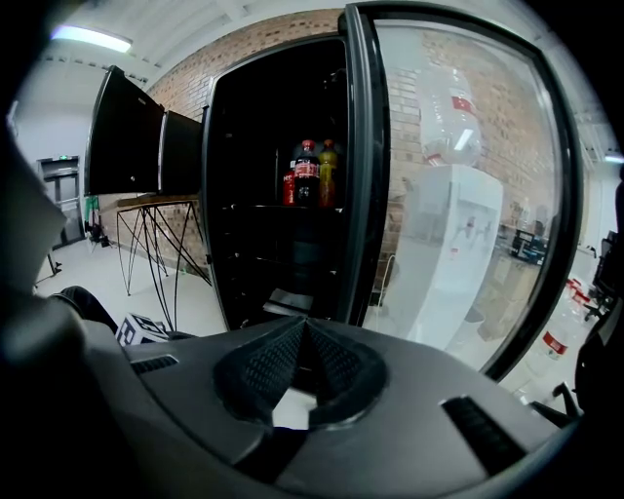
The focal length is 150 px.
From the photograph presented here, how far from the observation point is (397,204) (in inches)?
34.53

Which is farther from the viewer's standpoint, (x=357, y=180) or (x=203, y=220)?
(x=203, y=220)

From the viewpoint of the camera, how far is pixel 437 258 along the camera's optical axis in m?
0.446

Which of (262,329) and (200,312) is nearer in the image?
(262,329)

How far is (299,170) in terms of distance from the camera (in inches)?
12.57

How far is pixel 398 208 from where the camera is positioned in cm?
88.2

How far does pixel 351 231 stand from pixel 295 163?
0.837 ft

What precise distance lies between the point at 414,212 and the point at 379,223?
613mm

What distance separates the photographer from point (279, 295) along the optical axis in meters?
0.666

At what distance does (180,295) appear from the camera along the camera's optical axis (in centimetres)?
115.3

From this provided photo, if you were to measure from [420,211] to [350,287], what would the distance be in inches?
24.16

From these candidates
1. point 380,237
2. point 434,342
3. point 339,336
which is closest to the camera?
point 339,336

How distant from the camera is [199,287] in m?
1.281

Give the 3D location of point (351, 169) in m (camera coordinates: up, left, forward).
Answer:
(0.086, -0.044, 0.150)

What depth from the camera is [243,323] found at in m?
0.478

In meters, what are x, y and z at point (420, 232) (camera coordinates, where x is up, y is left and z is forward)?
(0.061, -0.479, 0.563)

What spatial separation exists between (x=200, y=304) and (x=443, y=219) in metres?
1.743

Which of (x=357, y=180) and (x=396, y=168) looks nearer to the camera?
(x=357, y=180)

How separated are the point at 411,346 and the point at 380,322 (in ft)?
3.409

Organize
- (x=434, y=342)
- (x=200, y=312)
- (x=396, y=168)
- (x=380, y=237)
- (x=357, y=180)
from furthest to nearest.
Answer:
(x=200, y=312) > (x=396, y=168) > (x=434, y=342) > (x=380, y=237) > (x=357, y=180)

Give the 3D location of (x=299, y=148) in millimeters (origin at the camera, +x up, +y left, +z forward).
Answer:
(364, 46, 489)

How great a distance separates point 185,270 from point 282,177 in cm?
182.4

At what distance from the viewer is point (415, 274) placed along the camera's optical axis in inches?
22.79
